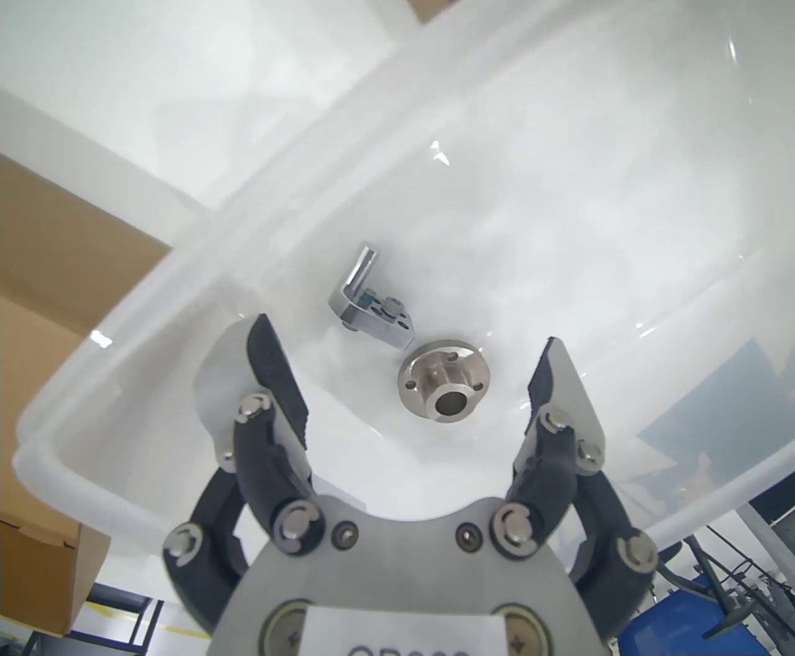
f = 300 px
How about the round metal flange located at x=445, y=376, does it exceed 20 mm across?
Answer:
Yes.
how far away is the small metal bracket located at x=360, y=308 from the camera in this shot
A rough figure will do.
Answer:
The camera is 137 mm from the small metal bracket located at x=360, y=308.
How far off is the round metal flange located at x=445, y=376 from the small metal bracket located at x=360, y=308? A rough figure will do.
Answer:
Approximately 63 mm.
